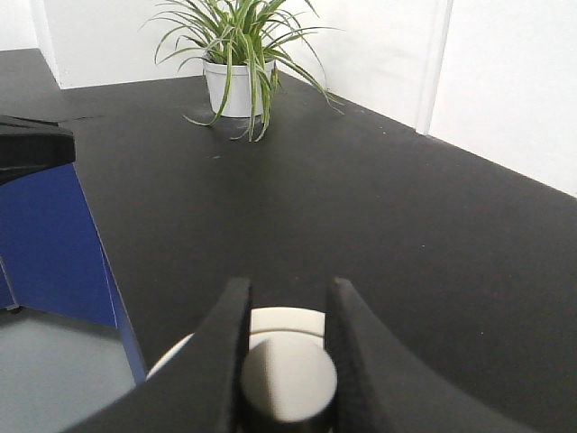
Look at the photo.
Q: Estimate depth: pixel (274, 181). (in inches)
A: 31.9 inches
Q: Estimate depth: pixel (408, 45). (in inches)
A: 40.9 inches
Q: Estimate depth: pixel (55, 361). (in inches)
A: 55.6 inches
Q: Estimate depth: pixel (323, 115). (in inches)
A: 45.3 inches
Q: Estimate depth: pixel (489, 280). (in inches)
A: 22.7 inches
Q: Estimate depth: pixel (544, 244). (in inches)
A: 25.8 inches
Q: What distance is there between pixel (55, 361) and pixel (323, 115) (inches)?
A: 44.4 inches
